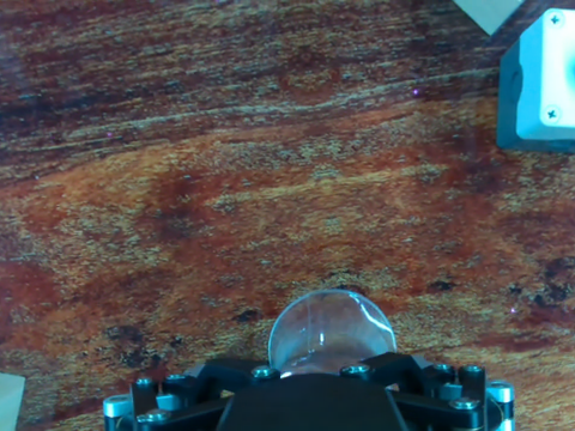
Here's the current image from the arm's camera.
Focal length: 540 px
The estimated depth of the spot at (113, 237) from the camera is 0.417m.
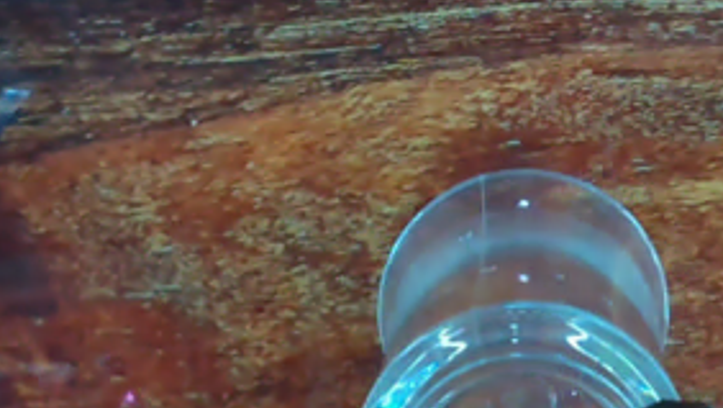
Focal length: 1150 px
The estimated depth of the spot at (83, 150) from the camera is 0.422m.
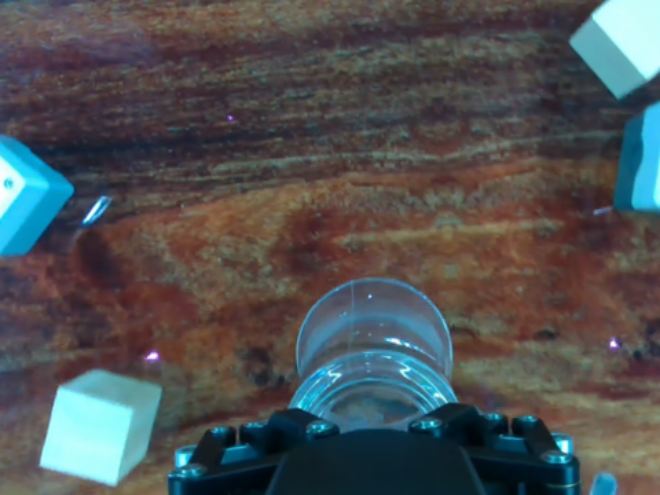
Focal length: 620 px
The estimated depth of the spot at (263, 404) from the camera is 0.519m.
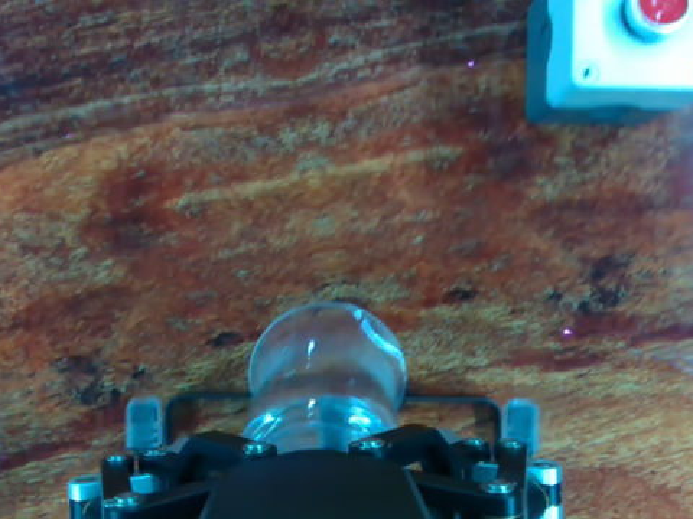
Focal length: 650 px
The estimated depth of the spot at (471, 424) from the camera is 0.403m.
